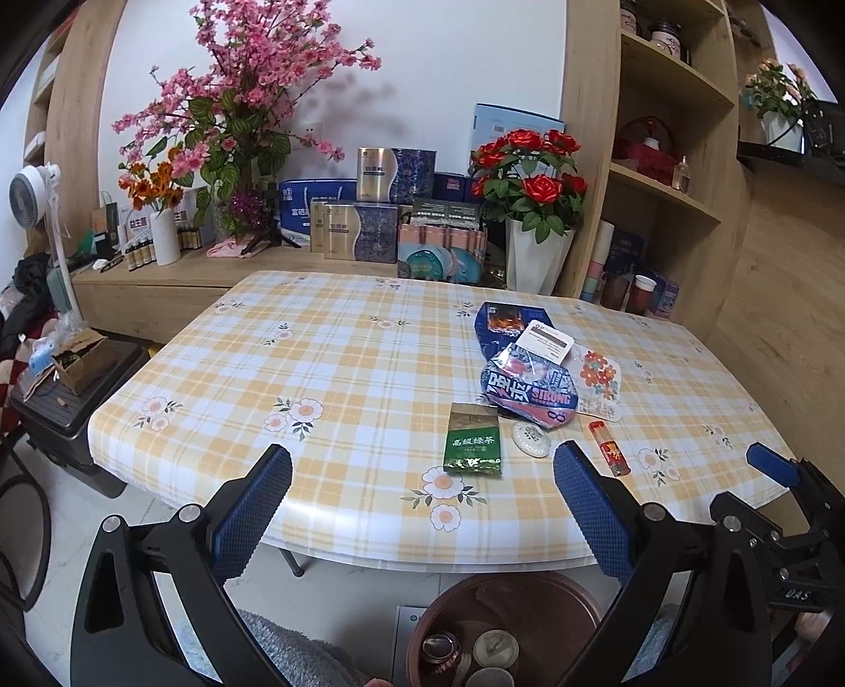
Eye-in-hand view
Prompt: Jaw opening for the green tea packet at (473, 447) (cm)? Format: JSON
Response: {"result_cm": 5.5}

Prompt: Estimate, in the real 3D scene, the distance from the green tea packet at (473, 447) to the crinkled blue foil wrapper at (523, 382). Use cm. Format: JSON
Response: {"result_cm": 12.0}

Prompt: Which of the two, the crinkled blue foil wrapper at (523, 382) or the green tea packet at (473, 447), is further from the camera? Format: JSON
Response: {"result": "crinkled blue foil wrapper"}

